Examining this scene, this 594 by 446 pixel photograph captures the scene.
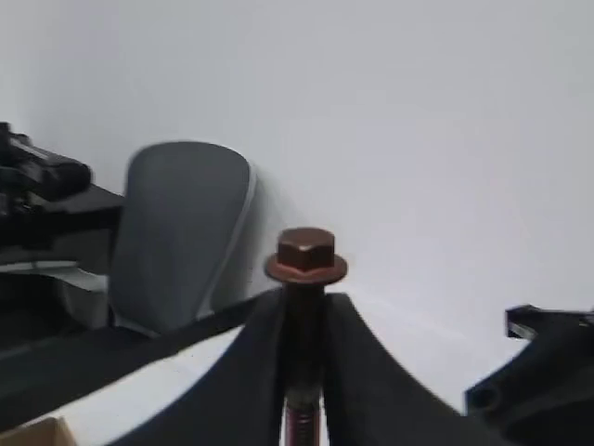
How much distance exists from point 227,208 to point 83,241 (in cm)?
61.7

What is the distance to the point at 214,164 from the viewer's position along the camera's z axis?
106.9cm

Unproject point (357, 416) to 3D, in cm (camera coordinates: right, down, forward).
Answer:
(0.9, 3.1, 6.6)

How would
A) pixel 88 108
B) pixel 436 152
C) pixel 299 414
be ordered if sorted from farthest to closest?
pixel 88 108 → pixel 436 152 → pixel 299 414

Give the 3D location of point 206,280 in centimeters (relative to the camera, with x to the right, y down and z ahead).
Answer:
(-20.1, 16.9, 100.8)

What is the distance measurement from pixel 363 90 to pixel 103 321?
4.464ft

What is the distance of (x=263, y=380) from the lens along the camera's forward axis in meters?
0.077

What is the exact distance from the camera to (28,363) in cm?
108.5

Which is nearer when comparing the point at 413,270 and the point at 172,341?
the point at 172,341

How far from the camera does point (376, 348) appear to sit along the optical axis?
0.088 meters

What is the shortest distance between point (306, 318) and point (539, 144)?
653 mm

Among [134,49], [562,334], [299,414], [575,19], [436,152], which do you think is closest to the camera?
[299,414]

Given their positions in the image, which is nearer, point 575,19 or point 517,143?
point 575,19

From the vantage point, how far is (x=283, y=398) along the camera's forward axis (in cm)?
10.6

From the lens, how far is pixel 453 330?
2.581 feet

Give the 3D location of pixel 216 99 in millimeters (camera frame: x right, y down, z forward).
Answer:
(-193, -246, 1092)

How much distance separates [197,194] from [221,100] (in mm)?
229

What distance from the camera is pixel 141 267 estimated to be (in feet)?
3.864

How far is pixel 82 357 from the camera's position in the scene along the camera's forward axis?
1122 millimetres

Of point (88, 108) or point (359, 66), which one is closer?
point (359, 66)

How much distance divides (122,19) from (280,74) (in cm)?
59.3

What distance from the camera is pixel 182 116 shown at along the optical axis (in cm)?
118.9

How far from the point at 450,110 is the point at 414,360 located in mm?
394
